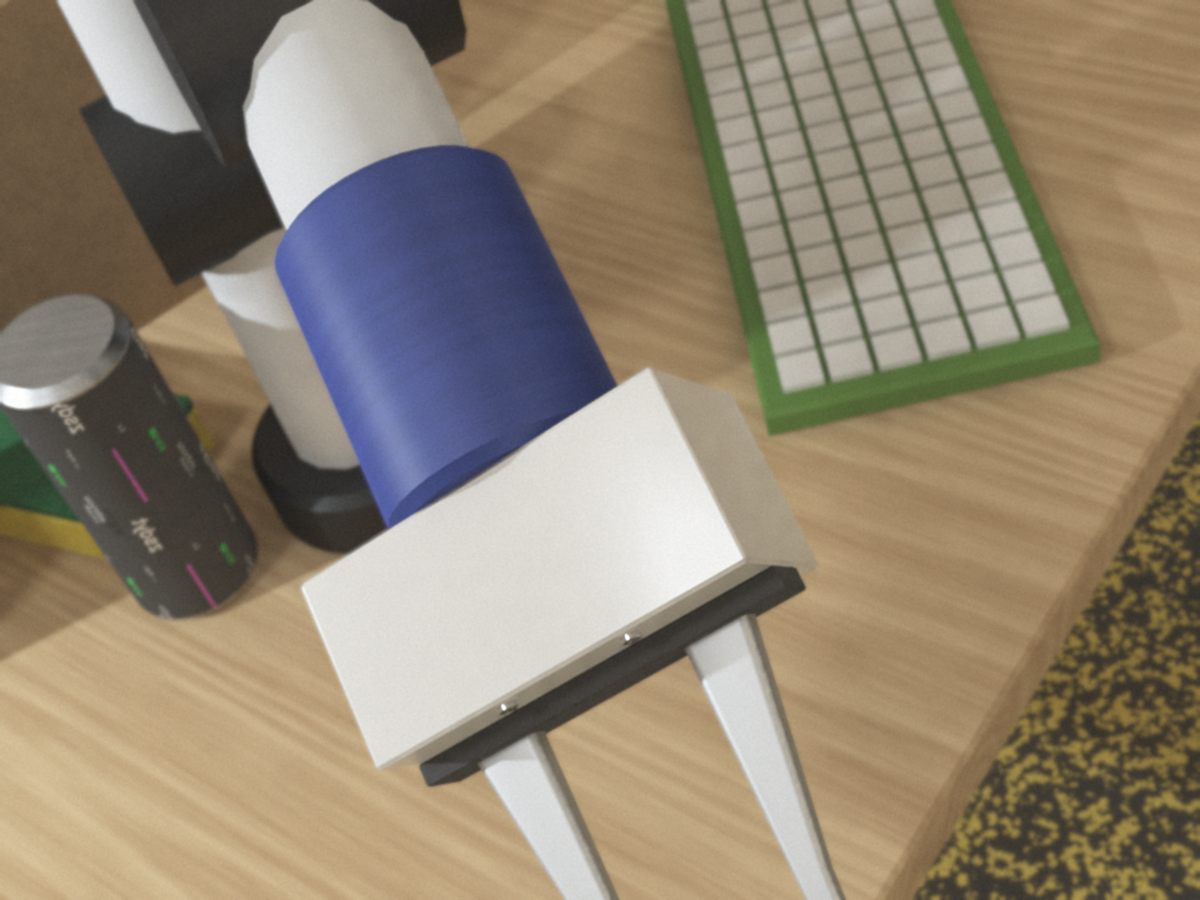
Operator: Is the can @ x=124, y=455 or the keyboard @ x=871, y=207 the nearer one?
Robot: The can is closest.
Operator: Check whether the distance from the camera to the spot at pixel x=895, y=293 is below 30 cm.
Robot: No.
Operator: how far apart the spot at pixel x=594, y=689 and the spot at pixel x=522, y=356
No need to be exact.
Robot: My estimate is 8 cm.
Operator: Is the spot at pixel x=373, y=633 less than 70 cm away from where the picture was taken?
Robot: Yes.
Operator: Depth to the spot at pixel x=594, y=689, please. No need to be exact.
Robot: Somewhere near 39 cm.
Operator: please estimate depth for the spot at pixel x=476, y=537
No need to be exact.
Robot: Its depth is about 39 cm.
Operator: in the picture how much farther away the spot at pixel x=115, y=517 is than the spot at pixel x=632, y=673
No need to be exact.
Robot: It's 24 cm farther away.
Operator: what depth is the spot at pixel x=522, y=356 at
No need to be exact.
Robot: It's about 39 cm away.
